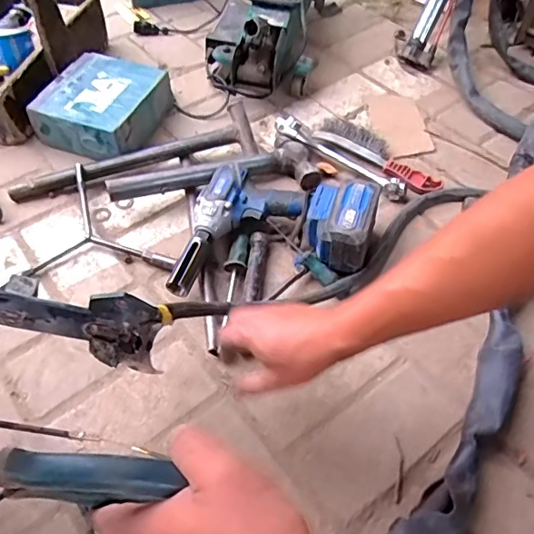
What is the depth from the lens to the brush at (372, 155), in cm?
83.7
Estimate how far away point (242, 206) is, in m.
0.641
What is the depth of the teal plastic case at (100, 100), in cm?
87.6
